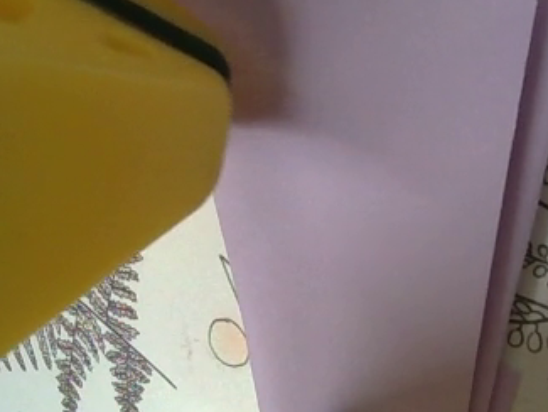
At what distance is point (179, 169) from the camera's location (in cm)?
7.1

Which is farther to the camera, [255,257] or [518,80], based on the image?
[255,257]

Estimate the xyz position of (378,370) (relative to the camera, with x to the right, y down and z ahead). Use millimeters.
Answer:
(14, 22, 86)

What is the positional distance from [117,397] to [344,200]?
65mm

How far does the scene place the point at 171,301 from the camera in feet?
0.365

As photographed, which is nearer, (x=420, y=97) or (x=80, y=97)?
(x=80, y=97)

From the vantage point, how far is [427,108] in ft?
0.252

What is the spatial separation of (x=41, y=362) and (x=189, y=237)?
0.054 meters

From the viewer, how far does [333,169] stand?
8.6cm

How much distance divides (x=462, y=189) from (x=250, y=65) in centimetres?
3.5

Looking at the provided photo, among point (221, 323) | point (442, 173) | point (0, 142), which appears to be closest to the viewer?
point (0, 142)

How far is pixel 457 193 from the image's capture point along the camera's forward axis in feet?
0.250

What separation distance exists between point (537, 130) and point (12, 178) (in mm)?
53

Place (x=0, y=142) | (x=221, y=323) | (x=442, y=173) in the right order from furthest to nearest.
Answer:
(x=221, y=323), (x=442, y=173), (x=0, y=142)

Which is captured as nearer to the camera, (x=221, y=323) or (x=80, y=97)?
(x=80, y=97)

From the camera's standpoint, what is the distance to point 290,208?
0.091 metres

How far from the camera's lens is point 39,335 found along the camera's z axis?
0.137 meters

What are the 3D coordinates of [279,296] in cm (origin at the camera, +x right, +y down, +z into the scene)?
(0.1, 1.3, 9.5)

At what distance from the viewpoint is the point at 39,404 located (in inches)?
5.51

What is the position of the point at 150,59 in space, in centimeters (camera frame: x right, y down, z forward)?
(-1.2, -1.4, 6.5)

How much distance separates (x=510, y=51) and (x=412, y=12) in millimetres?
13

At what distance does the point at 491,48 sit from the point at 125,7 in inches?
1.59

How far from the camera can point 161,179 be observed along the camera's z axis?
6.9cm
